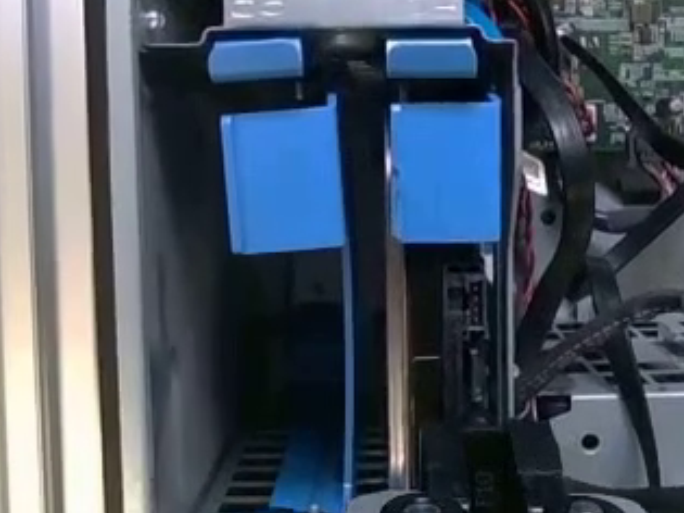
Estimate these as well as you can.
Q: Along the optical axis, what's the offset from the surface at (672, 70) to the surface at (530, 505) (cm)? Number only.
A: -15.7
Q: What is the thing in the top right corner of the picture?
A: It's a green circuit board covered with small electronic components.
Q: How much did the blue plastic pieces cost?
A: Can't tell from the photo.
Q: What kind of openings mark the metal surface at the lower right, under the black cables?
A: It has rows of dark, slot-like openings cut through it.
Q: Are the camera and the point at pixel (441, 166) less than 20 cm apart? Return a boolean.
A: True
